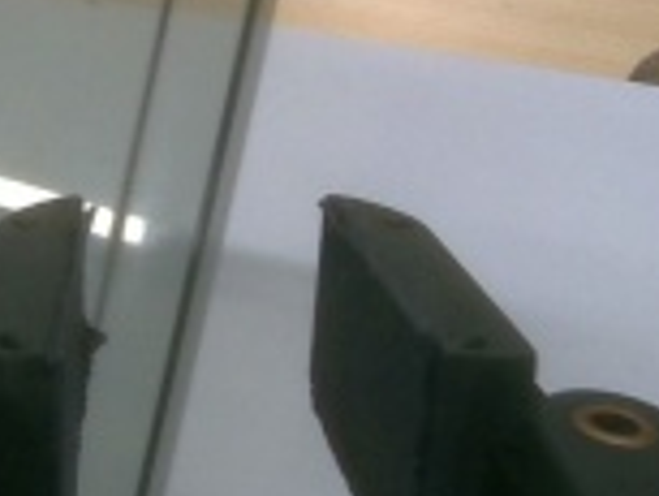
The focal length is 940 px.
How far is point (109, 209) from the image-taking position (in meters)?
0.194

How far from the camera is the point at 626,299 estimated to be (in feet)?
0.623

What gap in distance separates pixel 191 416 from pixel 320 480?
0.025m

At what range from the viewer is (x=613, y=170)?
0.205 m

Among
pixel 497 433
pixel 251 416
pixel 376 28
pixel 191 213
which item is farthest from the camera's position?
pixel 376 28

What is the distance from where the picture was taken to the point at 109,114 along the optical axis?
0.207 meters

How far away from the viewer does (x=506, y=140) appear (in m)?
0.208

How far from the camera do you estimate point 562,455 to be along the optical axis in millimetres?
72

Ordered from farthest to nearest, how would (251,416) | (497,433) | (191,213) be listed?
(191,213) > (251,416) > (497,433)

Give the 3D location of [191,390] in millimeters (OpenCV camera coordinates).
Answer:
(-26, 26, 175)

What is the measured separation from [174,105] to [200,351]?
61 mm

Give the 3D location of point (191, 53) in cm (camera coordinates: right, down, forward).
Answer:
(-3.2, -4.6, 21.7)

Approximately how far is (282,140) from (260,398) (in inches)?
2.35

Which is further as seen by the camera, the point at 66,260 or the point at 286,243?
the point at 286,243

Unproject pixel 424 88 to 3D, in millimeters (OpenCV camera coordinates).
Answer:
(20, -35, 215)

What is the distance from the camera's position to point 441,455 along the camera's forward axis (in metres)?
0.079

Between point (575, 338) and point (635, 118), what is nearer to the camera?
point (575, 338)

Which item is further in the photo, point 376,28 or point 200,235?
point 376,28

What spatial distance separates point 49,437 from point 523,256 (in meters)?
0.135

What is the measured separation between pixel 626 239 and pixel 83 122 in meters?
0.114

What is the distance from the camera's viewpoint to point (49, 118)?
206mm

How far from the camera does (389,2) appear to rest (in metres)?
0.258

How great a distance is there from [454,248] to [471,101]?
3.8cm
